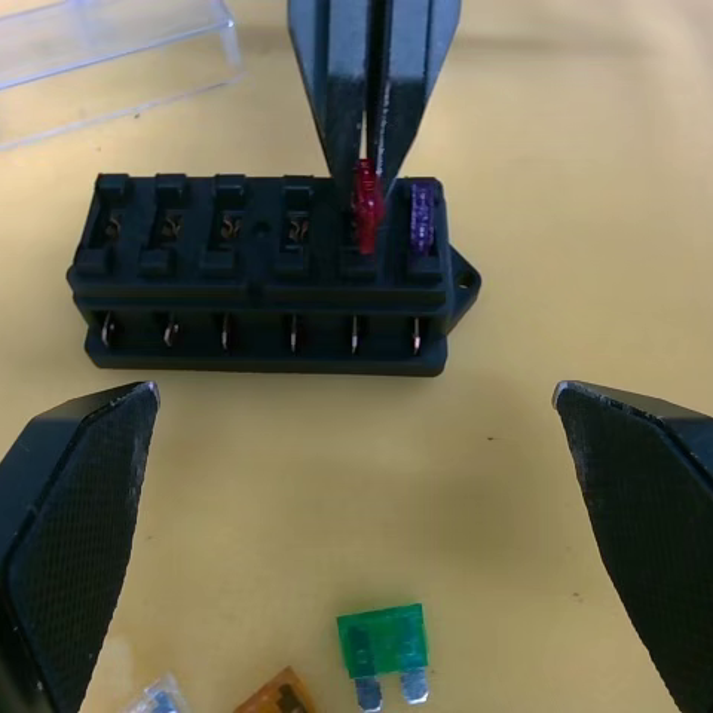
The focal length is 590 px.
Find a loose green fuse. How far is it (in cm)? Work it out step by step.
Pixel: (382, 643)
Edge pixels: (344, 666), (428, 652)
Size in the image = √((428 - 344)² + (666 - 652)²) = 85 px
True size ≈ 1.6 cm
Distance from the camera = focal length × true size / size in the image = 590 × 1.6 / 85 = 11.1 cm
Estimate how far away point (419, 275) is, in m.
0.123
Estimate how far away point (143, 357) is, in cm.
14.2
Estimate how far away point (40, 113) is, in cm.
18.9
